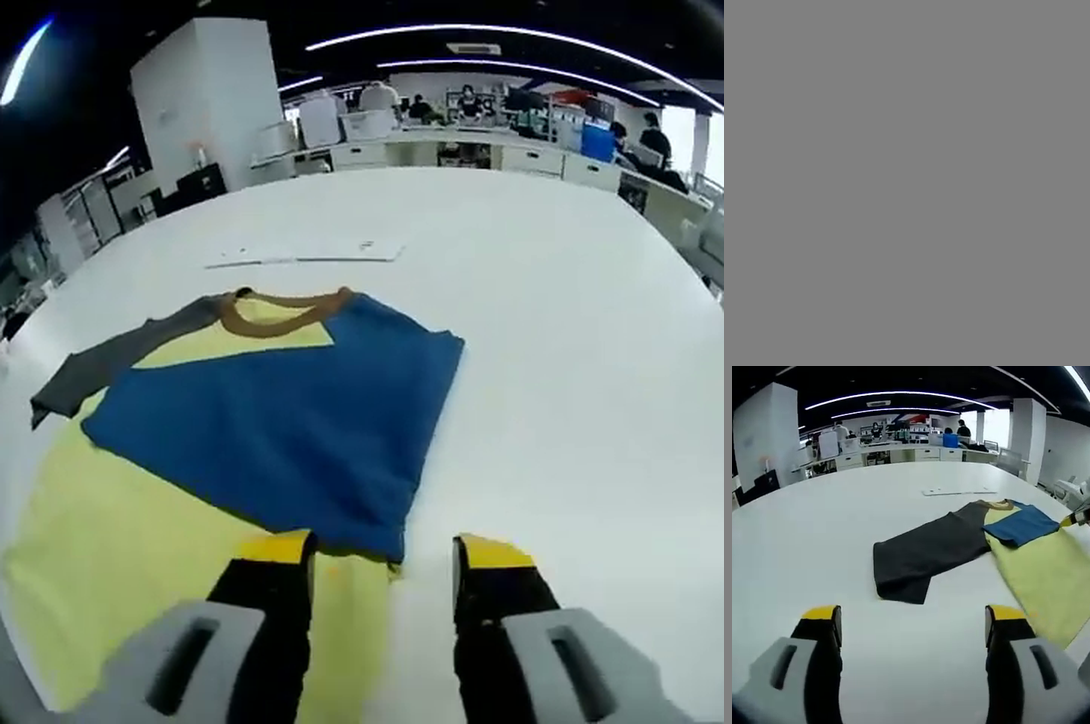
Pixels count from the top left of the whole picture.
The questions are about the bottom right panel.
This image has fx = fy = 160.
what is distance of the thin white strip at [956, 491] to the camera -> About 19.5 inches
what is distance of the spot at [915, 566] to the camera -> About 9.3 inches
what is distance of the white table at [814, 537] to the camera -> About 12.2 inches
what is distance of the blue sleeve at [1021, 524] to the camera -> About 12.8 inches
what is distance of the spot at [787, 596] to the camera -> About 7.4 inches
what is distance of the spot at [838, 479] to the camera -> About 27.7 inches
